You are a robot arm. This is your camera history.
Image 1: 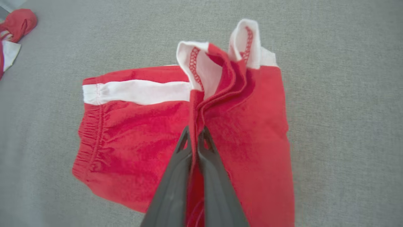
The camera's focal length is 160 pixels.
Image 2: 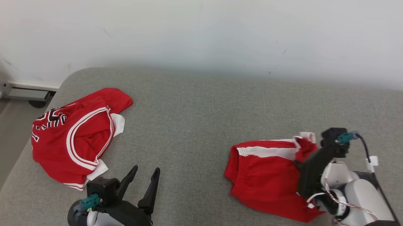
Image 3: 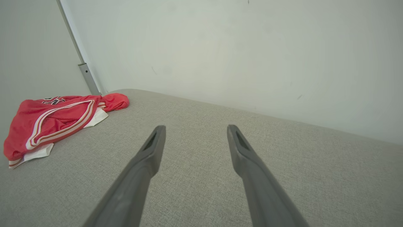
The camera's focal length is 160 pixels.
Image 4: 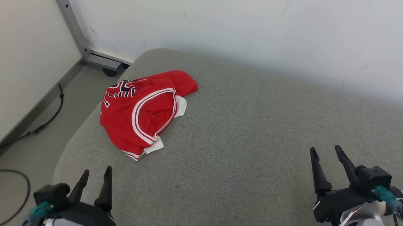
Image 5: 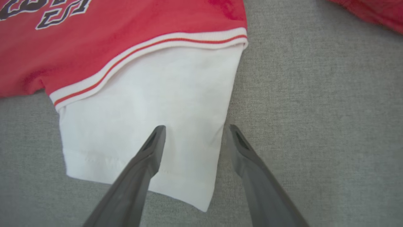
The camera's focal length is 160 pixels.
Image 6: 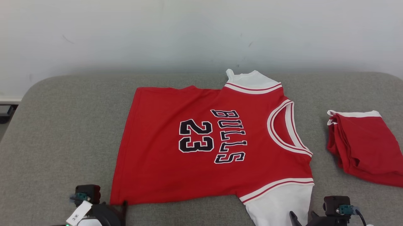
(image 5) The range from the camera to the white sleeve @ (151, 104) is 11.2 cm.
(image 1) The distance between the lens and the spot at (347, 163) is 14.0 cm.
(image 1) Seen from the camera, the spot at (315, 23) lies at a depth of 18.5 cm.
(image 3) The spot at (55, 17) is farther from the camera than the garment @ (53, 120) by 35.1 cm.
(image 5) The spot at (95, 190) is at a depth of 12.0 cm.
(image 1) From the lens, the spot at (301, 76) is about 16.7 cm away.
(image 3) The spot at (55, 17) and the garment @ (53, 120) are 68.4 cm apart.
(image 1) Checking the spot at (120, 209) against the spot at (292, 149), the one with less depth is the spot at (292, 149).
